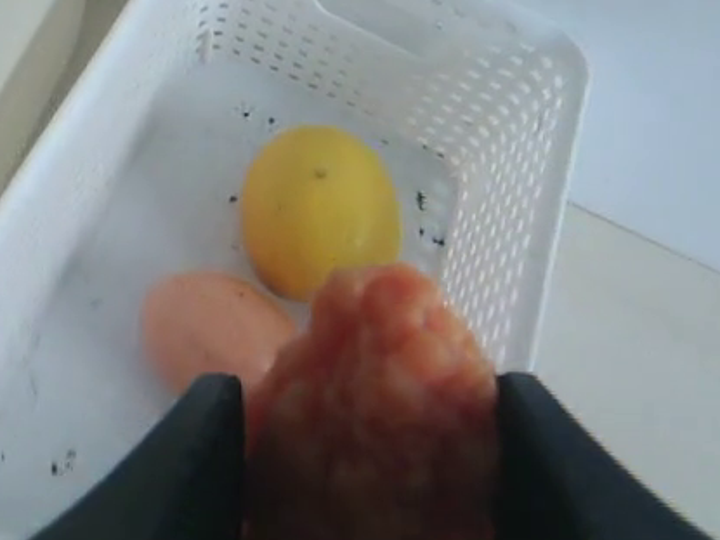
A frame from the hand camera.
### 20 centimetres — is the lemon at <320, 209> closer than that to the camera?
No.

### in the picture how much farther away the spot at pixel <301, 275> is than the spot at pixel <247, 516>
17.5 centimetres.

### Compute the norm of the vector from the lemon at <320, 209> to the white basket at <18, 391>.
11.1 centimetres.

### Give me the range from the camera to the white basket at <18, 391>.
27.6 centimetres.

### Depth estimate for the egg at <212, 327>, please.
26.7 centimetres.

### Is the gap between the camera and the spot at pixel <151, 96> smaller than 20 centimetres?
No.

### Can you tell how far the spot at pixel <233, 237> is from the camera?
31.9 centimetres.

